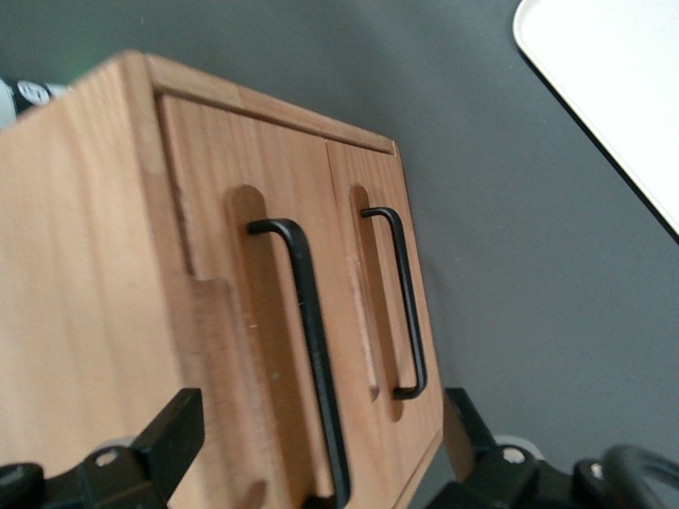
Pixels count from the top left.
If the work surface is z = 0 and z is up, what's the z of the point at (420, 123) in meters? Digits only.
0.000
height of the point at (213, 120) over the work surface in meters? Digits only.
0.280
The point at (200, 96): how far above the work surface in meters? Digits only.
0.286
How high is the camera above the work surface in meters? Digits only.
0.449
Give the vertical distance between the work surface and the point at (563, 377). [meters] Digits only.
0.000
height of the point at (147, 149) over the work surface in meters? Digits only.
0.323
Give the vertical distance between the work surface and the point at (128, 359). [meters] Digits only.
0.330
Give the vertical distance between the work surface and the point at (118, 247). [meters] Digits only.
0.330
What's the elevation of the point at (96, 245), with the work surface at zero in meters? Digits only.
0.330
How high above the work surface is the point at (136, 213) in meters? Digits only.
0.330
